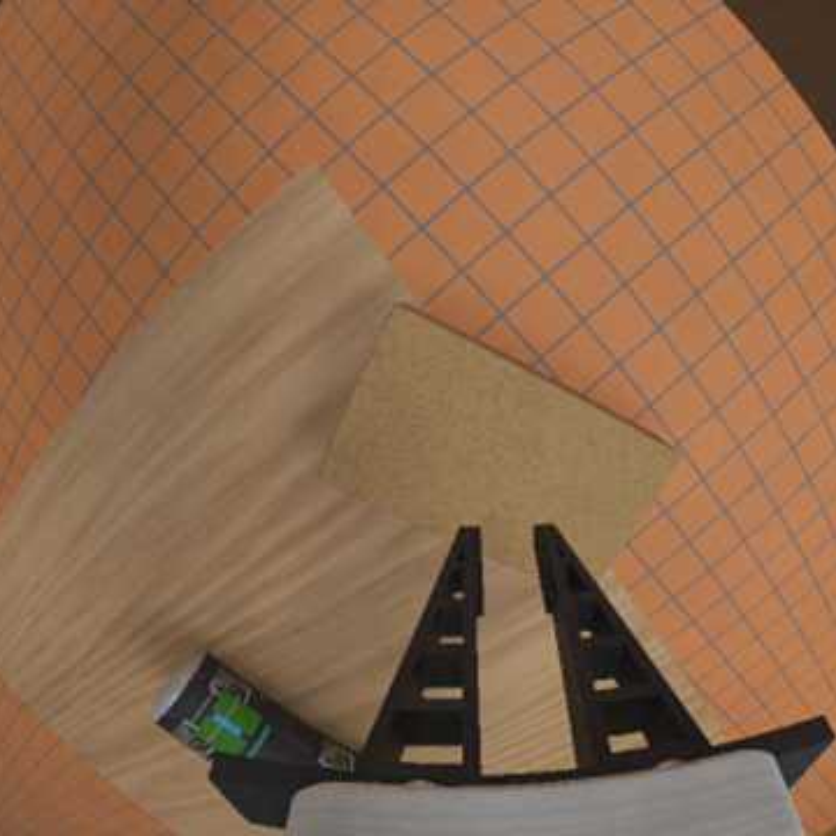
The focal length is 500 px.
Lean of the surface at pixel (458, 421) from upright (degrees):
90
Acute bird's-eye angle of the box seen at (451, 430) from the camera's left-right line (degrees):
26
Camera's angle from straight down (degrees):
16
